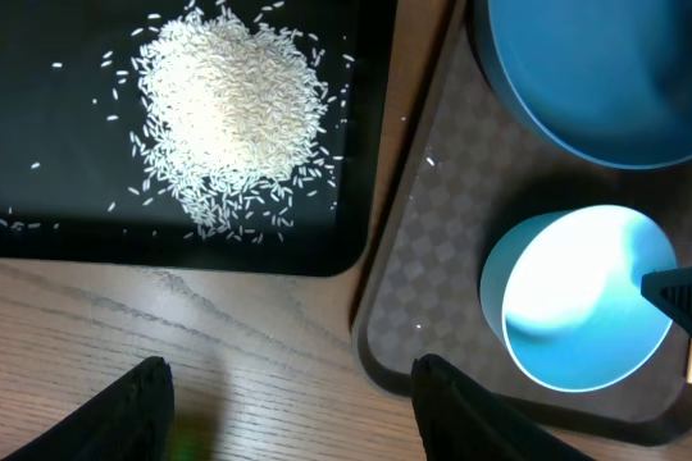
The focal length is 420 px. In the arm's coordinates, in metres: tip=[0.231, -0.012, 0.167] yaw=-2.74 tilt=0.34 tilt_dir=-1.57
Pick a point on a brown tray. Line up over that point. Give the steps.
Brown tray: pixel (500, 178)
Going straight down, the gripper lands at: (248, 244)
Gap right in the image ≈ 0.170 m
Gap up in the image ≈ 0.044 m
Image right, in the arm's axes = (cos(yaw), sin(yaw)) = (cos(-2.74), sin(-2.74)) = (-0.920, -0.391)
Image up, in the arm's axes = (-sin(yaw), cos(yaw)) = (0.391, -0.920)
Move = gap right × image right + gap up × image up = 0.170 × (-0.920, -0.391) + 0.044 × (0.391, -0.920) = (-0.139, -0.107) m
Target = tip + move = (0.231, -0.012) + (-0.139, -0.107) = (0.092, -0.119) m
Distance to move = √((-0.139)² + (-0.107)²) = 0.175 m
Lined up already (within 0.02 m)? 0.175 ≥ 0.02, so no
